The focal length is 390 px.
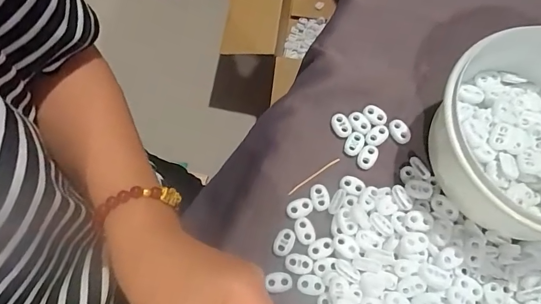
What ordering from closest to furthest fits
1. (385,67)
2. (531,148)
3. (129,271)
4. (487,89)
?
(129,271), (531,148), (487,89), (385,67)

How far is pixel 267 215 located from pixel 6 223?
7.08 inches

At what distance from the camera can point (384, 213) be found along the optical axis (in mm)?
309

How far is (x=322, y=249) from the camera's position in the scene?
30.9 cm

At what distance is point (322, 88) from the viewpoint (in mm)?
353

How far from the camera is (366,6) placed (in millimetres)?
387

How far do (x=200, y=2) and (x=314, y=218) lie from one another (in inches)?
36.85

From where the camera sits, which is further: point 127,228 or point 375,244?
point 375,244

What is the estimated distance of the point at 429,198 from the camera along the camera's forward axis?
314 mm

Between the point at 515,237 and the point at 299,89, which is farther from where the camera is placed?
the point at 299,89

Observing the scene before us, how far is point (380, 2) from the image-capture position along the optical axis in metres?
0.390

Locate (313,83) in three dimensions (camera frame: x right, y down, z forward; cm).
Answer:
(3.9, -6.2, 35.6)

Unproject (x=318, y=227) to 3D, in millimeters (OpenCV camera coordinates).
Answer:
(40, 63, 319)

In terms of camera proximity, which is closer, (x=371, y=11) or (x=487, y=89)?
(x=487, y=89)

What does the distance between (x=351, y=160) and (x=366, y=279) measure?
101mm

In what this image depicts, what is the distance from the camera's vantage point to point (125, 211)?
25.6cm

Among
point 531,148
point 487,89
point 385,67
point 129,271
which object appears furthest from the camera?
point 385,67

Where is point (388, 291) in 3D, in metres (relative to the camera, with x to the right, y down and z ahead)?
(0.091, 0.107, 0.292)

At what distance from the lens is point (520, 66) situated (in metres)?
0.321

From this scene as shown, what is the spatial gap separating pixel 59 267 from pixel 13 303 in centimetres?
3.2

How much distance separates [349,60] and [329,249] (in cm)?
17.5

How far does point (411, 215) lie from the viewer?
0.994 ft
